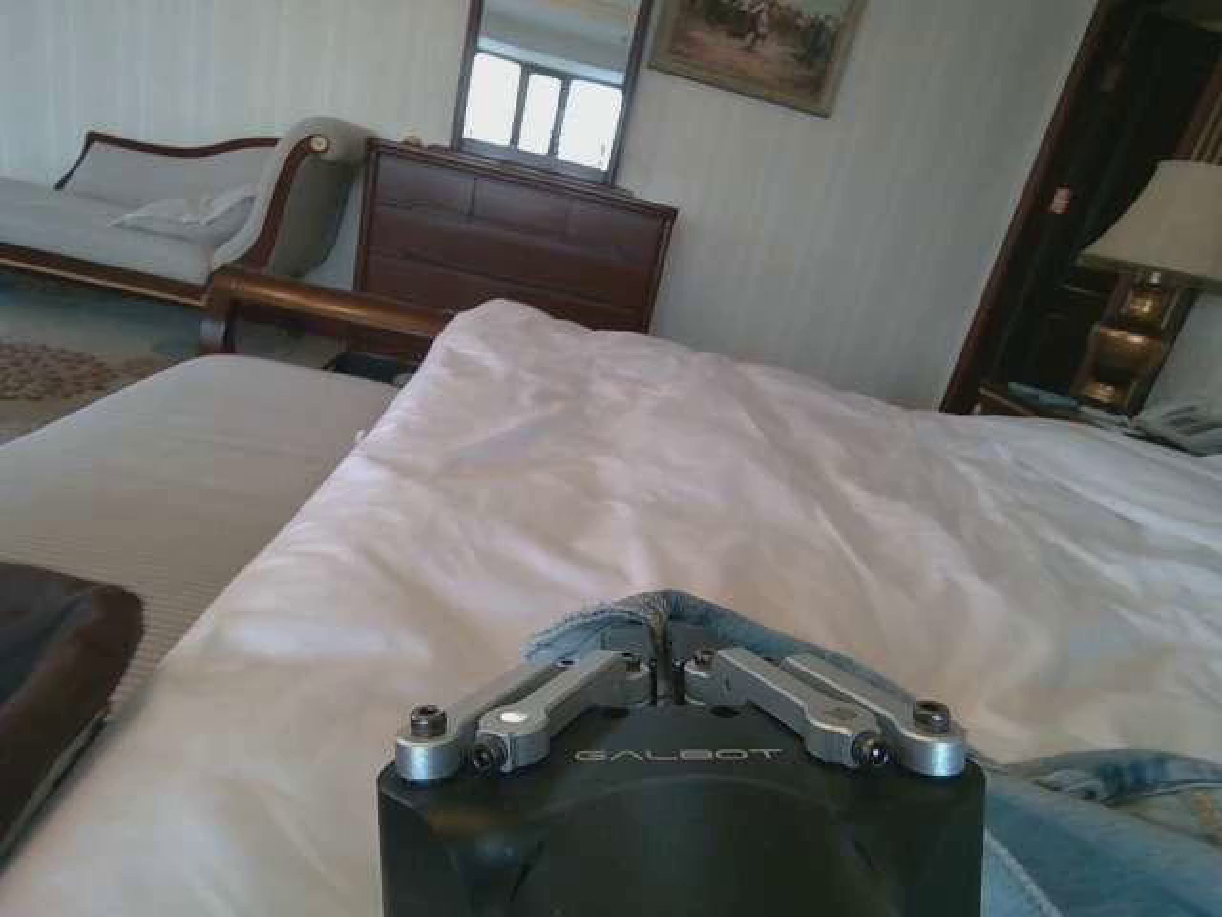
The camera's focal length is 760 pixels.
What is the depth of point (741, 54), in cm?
310.3
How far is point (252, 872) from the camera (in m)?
0.257
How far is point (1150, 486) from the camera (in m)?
1.179
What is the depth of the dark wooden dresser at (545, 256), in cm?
284.6
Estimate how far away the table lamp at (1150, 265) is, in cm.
225.5
